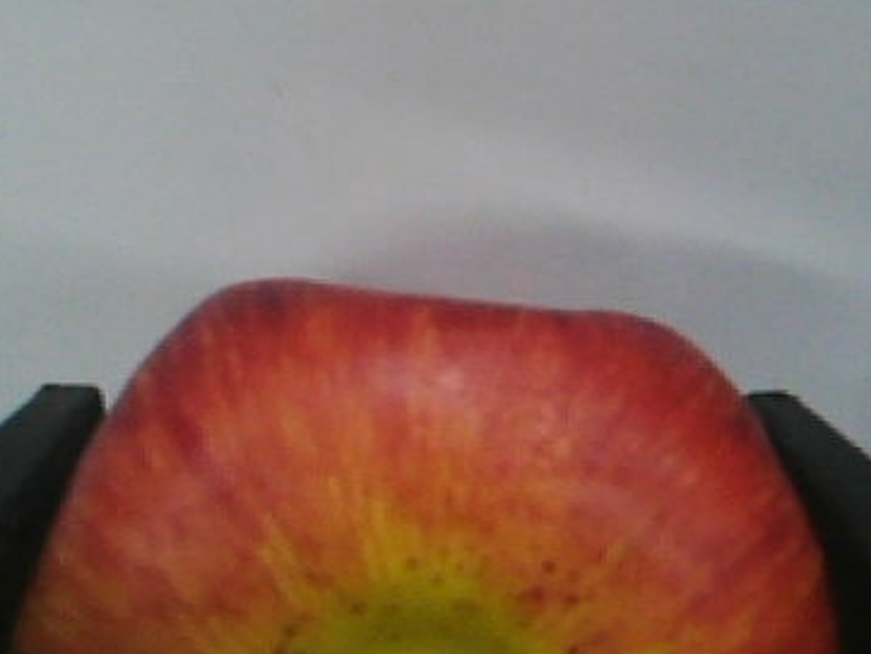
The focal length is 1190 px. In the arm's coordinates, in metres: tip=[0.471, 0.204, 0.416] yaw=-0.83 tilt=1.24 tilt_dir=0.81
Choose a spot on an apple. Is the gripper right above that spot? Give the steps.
Apple: pixel (427, 602)
Where the gripper would land: (430, 482)
Error right in the picture ≈ 0.003 m
Error up in the picture ≈ -0.025 m
Picture right, in the arm's axes = (cos(yaw), sin(yaw)) = (cos(-0.83), sin(-0.83)) = (0.675, -0.738)
Picture up, in the arm's axes = (-sin(yaw), cos(yaw)) = (0.738, 0.675)
Move = error right × picture right + error up × picture up = 0.003 × (0.675, -0.738) + (-0.025) × (0.738, 0.675) = (-0.016, -0.019) m
Goal = tip + move = (0.471, 0.204) + (-0.016, -0.019) = (0.455, 0.185) m
Length of the move = √((-0.016)² + (-0.019)²) = 0.025 m
Lined up (within 0.02 m)? 0.025 ≥ 0.02, so no
